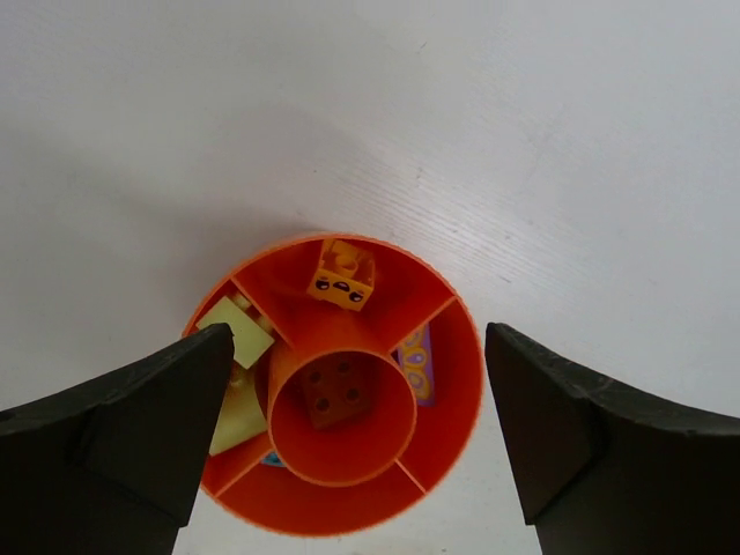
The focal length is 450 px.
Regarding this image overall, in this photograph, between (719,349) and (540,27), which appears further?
(719,349)

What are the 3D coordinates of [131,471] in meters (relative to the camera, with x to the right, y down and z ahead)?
(-0.048, 0.037, 0.090)

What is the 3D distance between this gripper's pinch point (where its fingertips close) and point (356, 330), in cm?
6.1

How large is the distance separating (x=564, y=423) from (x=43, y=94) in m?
0.299

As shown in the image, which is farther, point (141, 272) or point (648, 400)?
point (141, 272)

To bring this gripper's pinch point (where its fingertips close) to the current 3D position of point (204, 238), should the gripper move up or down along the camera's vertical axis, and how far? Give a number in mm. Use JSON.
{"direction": "up", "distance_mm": 44}

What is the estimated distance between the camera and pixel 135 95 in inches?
10.01

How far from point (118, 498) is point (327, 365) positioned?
0.497ft

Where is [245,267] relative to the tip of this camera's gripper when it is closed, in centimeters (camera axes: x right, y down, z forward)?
(-5.2, -2.4, 5.4)

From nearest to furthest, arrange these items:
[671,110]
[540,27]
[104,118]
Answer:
[104,118], [540,27], [671,110]

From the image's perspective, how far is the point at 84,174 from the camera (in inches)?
10.06

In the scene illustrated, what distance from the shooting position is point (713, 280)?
359 mm

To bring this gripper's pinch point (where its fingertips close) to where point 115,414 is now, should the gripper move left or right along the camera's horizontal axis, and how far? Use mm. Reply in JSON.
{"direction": "left", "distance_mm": 43}

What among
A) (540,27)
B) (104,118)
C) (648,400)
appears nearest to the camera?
(648,400)

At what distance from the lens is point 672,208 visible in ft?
1.114

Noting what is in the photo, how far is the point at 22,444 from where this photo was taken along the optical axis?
62mm

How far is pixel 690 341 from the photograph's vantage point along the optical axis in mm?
364

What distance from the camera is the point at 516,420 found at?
0.117m

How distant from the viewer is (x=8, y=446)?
6.0cm

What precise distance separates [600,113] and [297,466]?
0.301m

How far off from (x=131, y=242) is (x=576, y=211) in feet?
0.972

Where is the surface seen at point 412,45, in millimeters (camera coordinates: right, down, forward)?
(24, -149, 281)

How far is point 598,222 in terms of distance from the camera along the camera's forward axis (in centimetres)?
32.9

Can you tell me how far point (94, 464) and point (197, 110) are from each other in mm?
233

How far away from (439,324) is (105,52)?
237 millimetres

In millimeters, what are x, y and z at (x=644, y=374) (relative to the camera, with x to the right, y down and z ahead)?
(218, 72, 360)

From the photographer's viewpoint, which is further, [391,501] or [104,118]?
[104,118]
